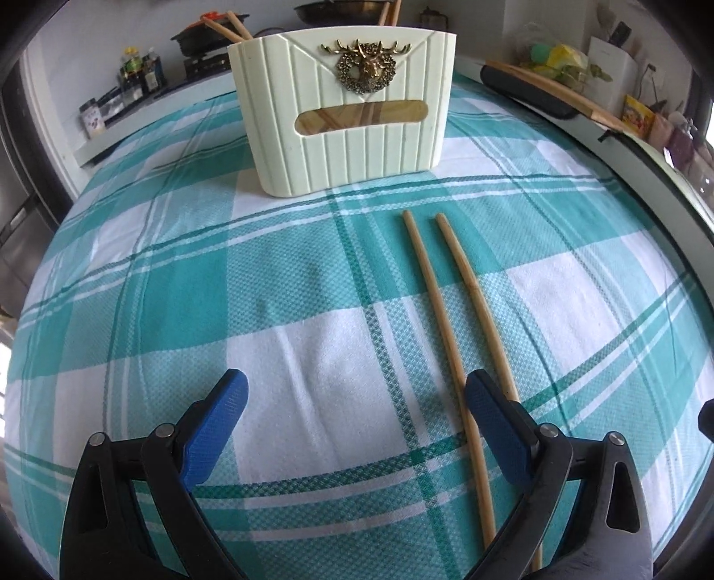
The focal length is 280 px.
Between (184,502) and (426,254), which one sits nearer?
(184,502)

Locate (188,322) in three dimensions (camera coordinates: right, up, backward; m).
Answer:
(-0.095, -0.016, -0.138)

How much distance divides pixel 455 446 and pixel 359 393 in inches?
1.93

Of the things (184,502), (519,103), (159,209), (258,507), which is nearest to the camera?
(184,502)

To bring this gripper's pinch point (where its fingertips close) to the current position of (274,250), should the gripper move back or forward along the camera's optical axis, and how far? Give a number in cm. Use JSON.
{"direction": "forward", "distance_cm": 3.4}

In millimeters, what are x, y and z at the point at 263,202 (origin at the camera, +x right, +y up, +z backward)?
(-70, 71, -195)

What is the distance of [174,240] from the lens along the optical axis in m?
0.18

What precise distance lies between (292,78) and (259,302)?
134 millimetres

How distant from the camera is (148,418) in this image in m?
0.10

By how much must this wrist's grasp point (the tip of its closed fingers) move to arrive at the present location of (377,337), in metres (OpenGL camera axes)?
(0.011, 0.015, 0.000)

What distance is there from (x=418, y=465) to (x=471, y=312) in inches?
3.20

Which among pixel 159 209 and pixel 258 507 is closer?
pixel 258 507

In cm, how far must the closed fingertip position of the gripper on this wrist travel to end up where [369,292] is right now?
4.0

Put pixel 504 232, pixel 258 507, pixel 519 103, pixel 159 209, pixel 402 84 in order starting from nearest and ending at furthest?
pixel 258 507, pixel 402 84, pixel 504 232, pixel 159 209, pixel 519 103

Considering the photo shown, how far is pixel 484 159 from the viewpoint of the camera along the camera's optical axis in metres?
0.23

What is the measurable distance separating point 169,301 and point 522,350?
0.681 ft

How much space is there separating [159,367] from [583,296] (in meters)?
0.27

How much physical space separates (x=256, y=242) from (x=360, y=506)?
0.525ft

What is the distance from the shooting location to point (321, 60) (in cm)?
11.7

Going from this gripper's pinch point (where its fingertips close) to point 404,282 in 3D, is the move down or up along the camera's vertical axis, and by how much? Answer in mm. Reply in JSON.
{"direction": "up", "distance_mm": 42}

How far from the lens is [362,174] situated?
19.8 centimetres

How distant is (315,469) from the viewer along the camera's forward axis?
0.10 metres

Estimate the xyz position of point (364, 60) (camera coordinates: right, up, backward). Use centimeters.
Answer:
(0.6, 14.1, -12.1)

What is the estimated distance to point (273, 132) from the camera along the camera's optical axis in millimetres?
150

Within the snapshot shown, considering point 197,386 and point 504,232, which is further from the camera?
point 504,232

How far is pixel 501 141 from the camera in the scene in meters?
0.26

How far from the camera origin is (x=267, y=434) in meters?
0.10
